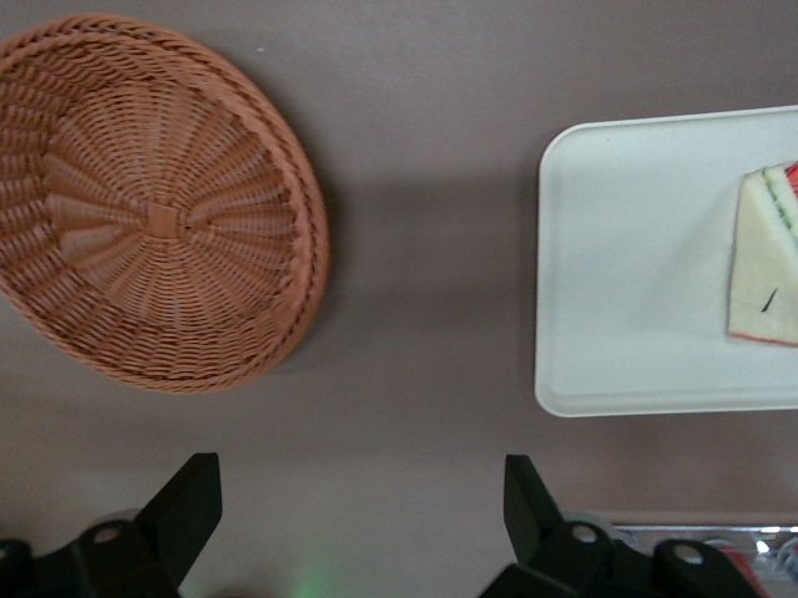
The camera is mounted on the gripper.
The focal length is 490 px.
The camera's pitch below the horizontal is 67°.
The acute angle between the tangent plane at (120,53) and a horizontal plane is 64°.
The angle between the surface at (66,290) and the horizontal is 53°.
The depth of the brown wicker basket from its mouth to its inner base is 43 mm.
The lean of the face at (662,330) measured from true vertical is 90°.
